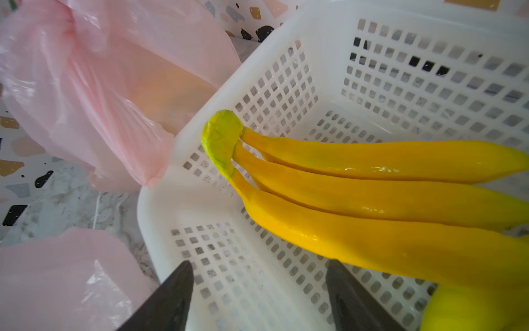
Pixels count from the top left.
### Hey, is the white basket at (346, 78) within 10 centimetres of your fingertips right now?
no

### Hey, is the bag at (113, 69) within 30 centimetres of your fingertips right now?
yes

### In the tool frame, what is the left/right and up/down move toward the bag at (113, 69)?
13.1 centimetres to the left; 8.5 centimetres up

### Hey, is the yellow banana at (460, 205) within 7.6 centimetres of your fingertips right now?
no

